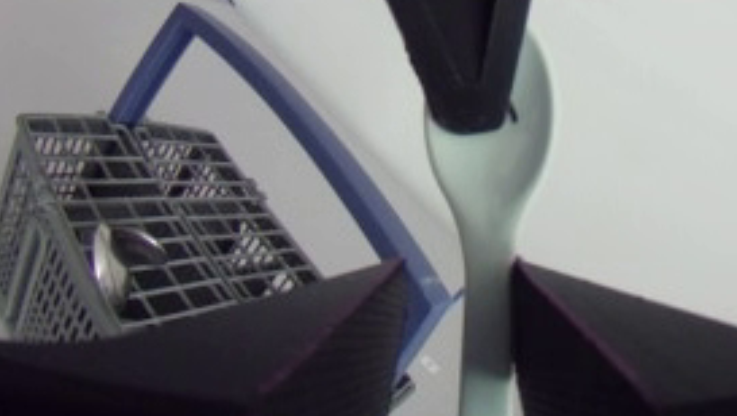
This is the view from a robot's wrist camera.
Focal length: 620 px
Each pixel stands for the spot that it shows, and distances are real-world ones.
the spot at pixel (514, 136) → the spot at pixel (112, 90) length ... 577 mm.
the spot at pixel (373, 290) depth estimate ... 84 mm.
camera-nearest of the spot at pixel (112, 90) and the spot at pixel (514, 136) ... The spot at pixel (514, 136).
the spot at pixel (120, 266) depth ... 241 mm.
the spot at pixel (587, 244) depth (from camera) ... 756 mm.
closest to lens, the spot at pixel (130, 139) or the spot at pixel (144, 6) ... The spot at pixel (130, 139).
distance the spot at pixel (144, 6) to the spot at pixel (120, 266) ... 659 mm.
